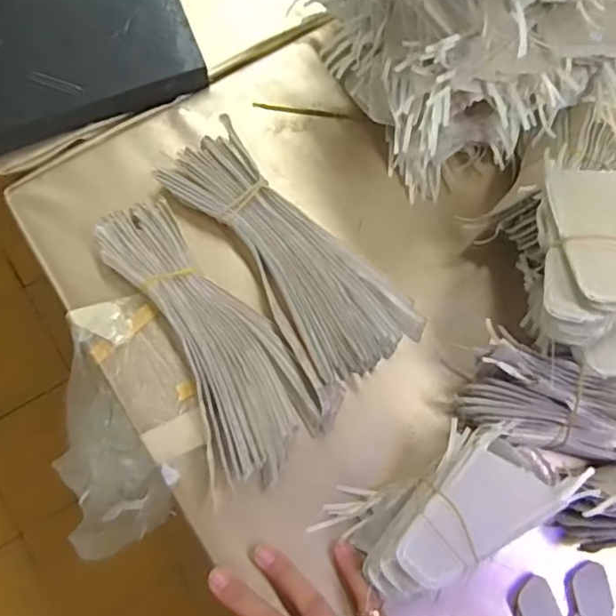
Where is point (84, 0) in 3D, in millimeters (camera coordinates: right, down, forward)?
(-167, -230, 472)

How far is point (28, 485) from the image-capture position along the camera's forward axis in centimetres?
108.4

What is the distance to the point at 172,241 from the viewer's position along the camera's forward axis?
42.9 centimetres

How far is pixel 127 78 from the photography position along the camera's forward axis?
0.460 meters

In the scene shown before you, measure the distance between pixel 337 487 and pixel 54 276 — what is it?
0.822 feet

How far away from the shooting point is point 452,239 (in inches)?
18.00

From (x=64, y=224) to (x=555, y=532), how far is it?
0.404 m

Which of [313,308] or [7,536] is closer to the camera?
[313,308]

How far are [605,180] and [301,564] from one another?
30.4cm

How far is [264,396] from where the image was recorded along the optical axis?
40.7cm

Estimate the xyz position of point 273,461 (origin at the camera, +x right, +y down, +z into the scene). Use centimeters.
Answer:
(-2.2, 9.9, 39.8)

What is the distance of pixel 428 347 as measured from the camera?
1.434 feet

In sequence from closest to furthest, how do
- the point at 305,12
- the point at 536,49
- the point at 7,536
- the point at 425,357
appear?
the point at 536,49 → the point at 425,357 → the point at 305,12 → the point at 7,536

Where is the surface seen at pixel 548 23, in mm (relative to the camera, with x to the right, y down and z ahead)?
(148, -176, 385)

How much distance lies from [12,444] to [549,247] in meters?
1.037

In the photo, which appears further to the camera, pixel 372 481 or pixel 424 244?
pixel 424 244

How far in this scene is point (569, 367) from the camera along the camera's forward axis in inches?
15.19

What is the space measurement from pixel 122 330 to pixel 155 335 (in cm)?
2.2

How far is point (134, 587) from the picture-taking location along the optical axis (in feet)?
3.537

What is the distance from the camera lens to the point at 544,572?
399 millimetres

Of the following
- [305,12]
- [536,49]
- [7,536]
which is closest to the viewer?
[536,49]

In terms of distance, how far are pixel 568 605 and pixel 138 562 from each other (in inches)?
34.48
